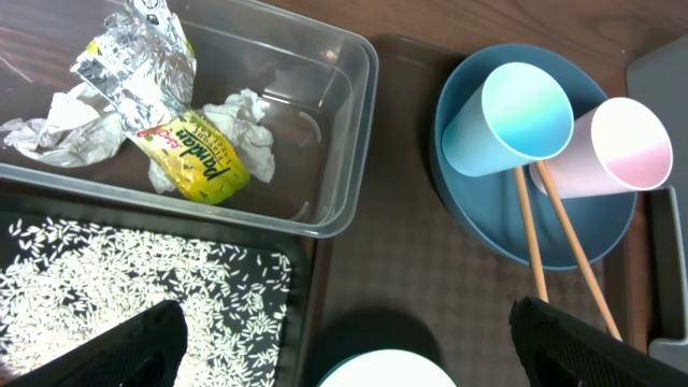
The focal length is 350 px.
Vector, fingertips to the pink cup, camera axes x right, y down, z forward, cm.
(24.1, -5.9, 19.8)
